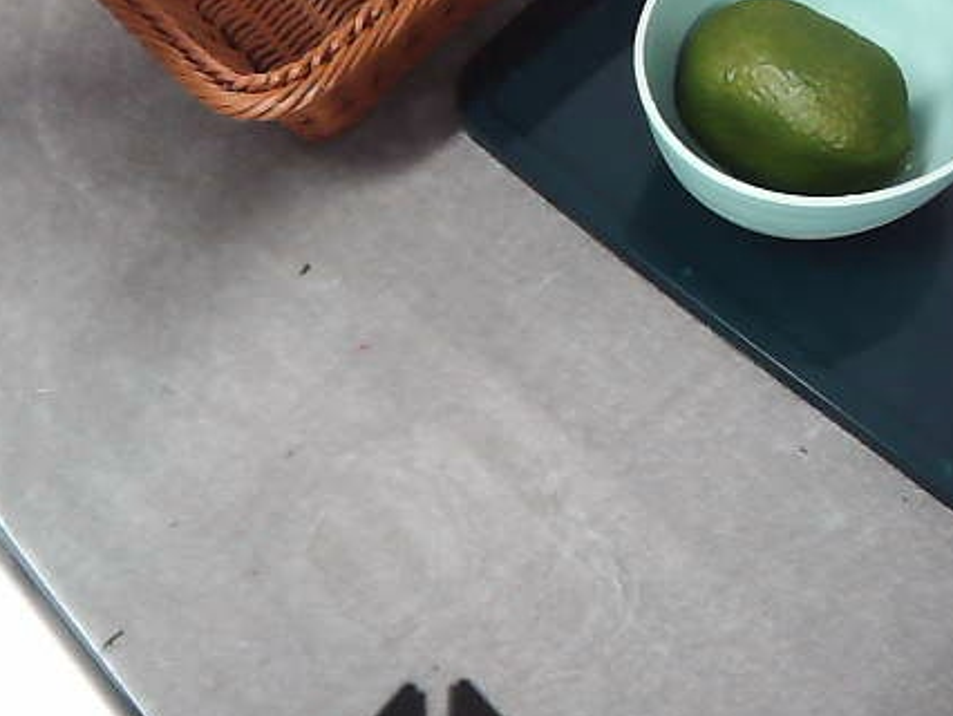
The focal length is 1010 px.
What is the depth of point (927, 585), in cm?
31.8
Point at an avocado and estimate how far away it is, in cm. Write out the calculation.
Position in the image: (795, 92)
Endpoints: (675, 92), (906, 101)
Size in pixels = √((906 - 675)² + (101 - 92)²) = 231 px
True size ≈ 7.3 cm
Depth = focal length · true size / size in pixels = 1010 · 7.3 / 231 = 31.9 cm
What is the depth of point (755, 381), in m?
0.350
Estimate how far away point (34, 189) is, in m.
0.437
